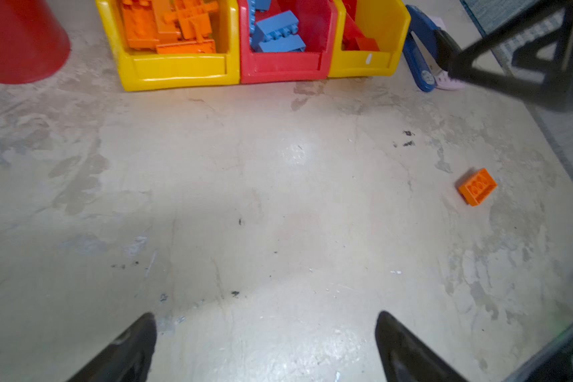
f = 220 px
**Question:** Quick one: lateral offset from the jaws to the red bin seen at (x=14, y=46)? (in mm) Roughly is fine. Count left as positive.
**Answer:** 219

**Question:** From the wrist camera, does the yellow bin seen at (x=147, y=70) show up left or right of the gripper?
**Answer:** left

**Question:** How far ahead of your fingertips is the yellow bin seen at (x=147, y=70), counting only the way the gripper faces? (in mm) Roughly is fine.
**Answer:** 188

**Question:** Along the approach vector, what's the offset from the TCP to the red bin seen at (x=14, y=46)? (in mm) Roughly is fine.
**Answer:** 172

**Question:** How much higher or lower than the tool line is the yellow bin seen at (x=147, y=70), as seen by the wrist camera? (in mm) Roughly is fine. Count down as positive.
**Answer:** -90

**Question:** How much should the hand move up or down, in its own frame, to line up with the red bin seen at (x=14, y=46)? (in mm) Roughly is fine. Use signs: + is down.
**Answer:** -108

